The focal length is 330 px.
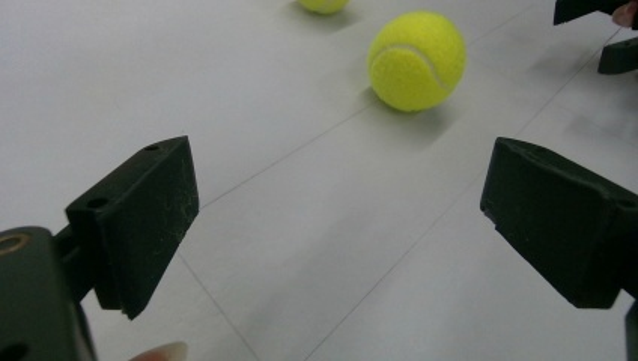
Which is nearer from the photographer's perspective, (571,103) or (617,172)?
(617,172)

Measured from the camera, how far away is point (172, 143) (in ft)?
0.287

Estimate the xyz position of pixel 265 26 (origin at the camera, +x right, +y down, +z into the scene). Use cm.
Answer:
(-4.7, -14.0, 29.4)

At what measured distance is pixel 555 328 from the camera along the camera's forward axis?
0.510ft

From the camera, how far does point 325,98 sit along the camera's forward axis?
240 millimetres

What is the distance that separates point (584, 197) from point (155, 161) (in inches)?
3.65

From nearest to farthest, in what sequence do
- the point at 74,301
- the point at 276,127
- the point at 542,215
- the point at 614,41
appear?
the point at 74,301 → the point at 542,215 → the point at 276,127 → the point at 614,41

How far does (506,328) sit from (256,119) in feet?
0.595

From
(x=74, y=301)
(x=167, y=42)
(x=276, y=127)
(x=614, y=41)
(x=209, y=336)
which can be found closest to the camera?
(x=74, y=301)

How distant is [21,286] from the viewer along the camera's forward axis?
48 mm

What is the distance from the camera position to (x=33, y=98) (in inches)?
8.11

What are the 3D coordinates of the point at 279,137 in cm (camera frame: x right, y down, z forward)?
(-2.4, -2.7, 20.8)

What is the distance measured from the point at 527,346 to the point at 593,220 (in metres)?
0.118

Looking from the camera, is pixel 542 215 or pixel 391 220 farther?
pixel 391 220

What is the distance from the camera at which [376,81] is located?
22.2 centimetres

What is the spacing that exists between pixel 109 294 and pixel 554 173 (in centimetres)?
9.7

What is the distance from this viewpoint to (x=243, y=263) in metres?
0.153

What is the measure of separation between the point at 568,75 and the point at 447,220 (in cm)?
24.5

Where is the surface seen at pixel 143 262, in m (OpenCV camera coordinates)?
(-0.037, 0.018, 0.070)

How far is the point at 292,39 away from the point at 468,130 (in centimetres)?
16.6

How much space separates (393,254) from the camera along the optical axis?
0.168 m

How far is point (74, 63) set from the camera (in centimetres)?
23.3
